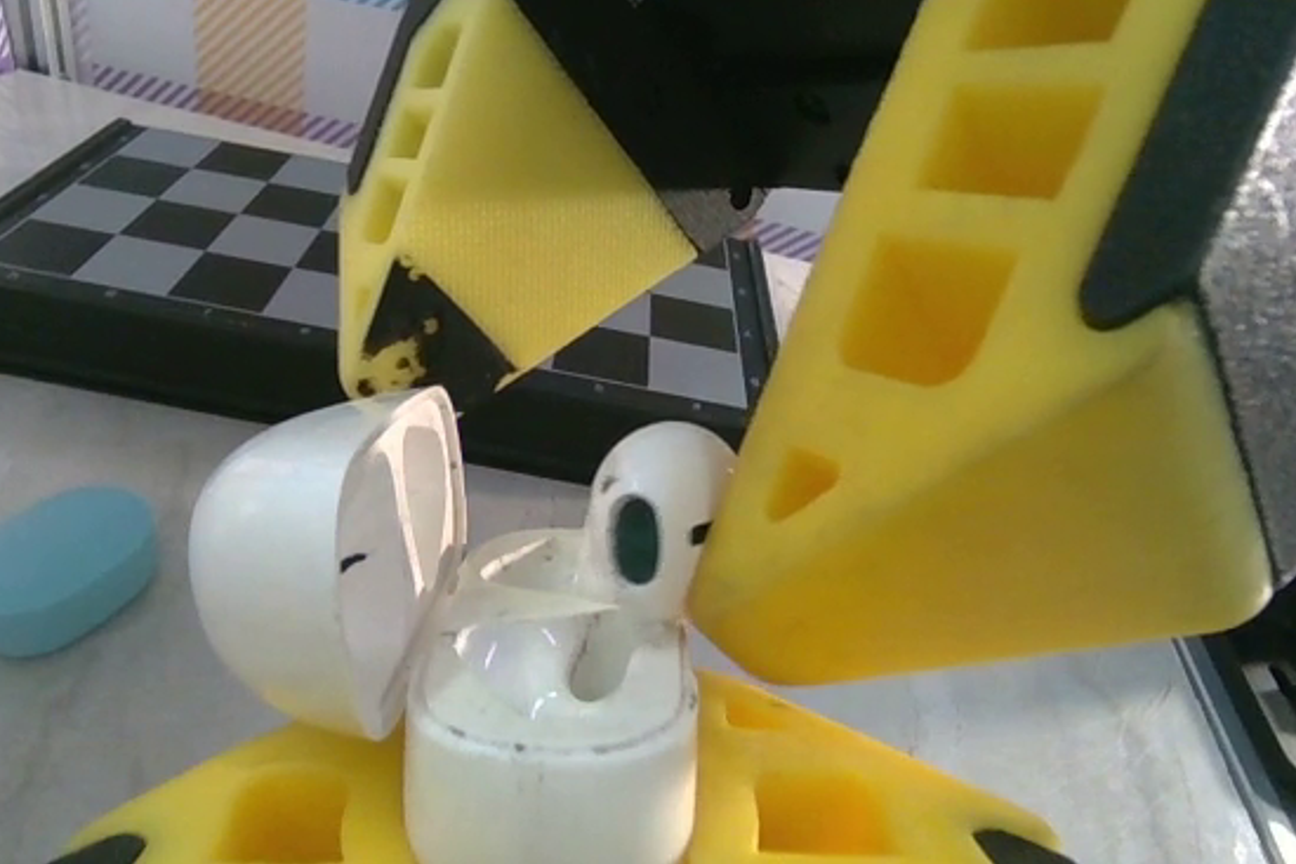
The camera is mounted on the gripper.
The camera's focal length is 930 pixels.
(1) A tally swapped the sizes of the two items. Which item, the blue case at (55, 570) or the white earbud at (635, 514), did it record as the small one?
A) the blue case
B) the white earbud
Solution: A) the blue case
(2) Which side of the white earbud at (635, 514), right or left, should a spoon go if it must sit between the white earbud at (635, 514) and the lid at (314, 561) in the picture?
A) left
B) right
Solution: A) left
(3) If the white earbud at (635, 514) were tagged 'large' and the blue case at (55, 570) tagged 'small', would the tags be wrong?
A) yes
B) no
Solution: A) yes
(4) Would it be false to say the lid at (314, 561) is to the right of the white earbud at (635, 514) from the camera's view?
A) no
B) yes
Solution: B) yes
(5) Would the centre of the photo get closer to the blue case at (55, 570) if the blue case at (55, 570) were nudged slightly leftward?
A) no
B) yes
Solution: A) no
